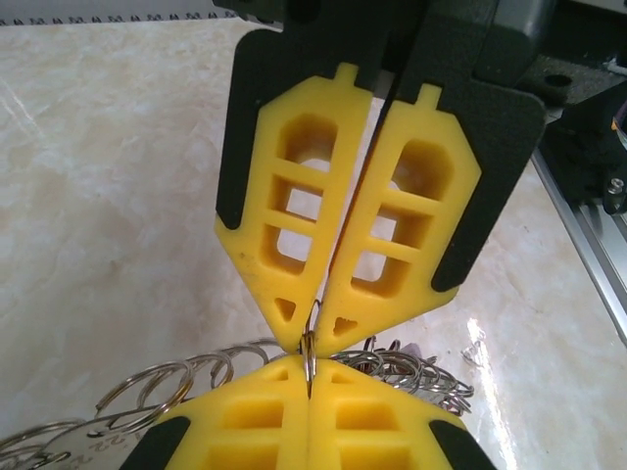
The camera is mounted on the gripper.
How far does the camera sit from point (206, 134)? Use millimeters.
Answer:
Close to 381 millimeters.
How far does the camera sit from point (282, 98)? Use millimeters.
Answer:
Close to 73 millimeters.
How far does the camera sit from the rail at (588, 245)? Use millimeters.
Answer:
Close to 298 millimeters.
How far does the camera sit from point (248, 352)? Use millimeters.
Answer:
Close to 258 millimeters.
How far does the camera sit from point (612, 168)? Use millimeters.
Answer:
Close to 323 millimeters.
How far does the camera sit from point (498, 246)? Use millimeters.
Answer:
Close to 300 millimeters.
